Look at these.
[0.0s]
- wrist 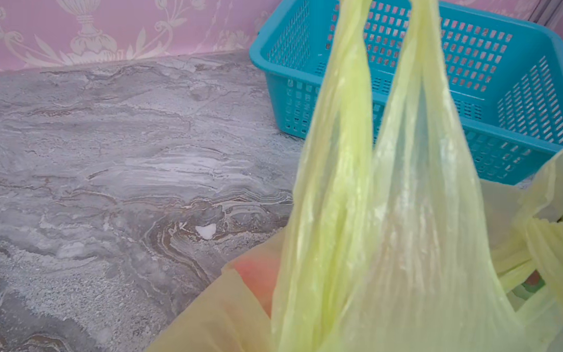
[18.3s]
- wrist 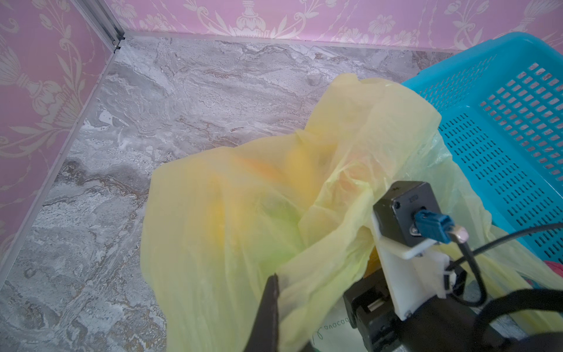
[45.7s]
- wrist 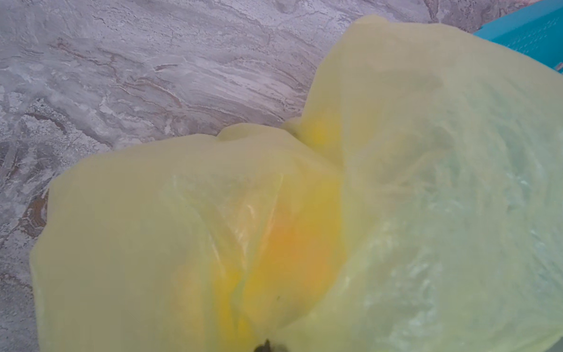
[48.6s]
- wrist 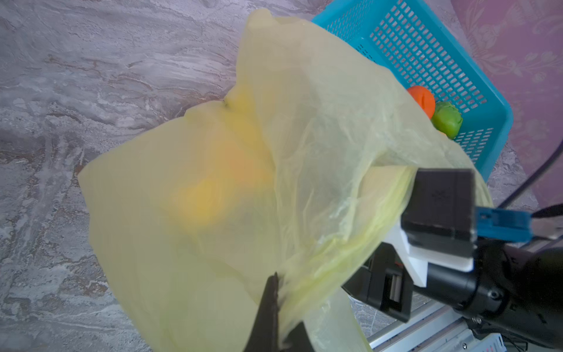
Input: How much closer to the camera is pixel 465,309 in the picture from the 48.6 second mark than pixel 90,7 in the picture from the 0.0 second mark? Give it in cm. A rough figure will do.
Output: 36
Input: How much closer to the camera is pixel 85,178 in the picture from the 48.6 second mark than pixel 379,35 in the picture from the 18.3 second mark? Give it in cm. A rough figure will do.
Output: 17
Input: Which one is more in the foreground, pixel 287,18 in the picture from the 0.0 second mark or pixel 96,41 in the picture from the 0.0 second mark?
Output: pixel 287,18 in the picture from the 0.0 second mark
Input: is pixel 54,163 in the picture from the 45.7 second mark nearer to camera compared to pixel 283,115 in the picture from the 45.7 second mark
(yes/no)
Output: yes
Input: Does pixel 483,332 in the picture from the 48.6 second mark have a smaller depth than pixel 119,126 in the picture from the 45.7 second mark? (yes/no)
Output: no
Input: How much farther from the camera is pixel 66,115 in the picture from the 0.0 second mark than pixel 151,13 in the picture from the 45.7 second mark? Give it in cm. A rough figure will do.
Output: 10
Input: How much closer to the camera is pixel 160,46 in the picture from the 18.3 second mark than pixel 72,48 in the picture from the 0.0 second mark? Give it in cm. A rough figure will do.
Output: 11
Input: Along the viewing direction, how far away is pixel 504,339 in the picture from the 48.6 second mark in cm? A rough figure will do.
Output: 38
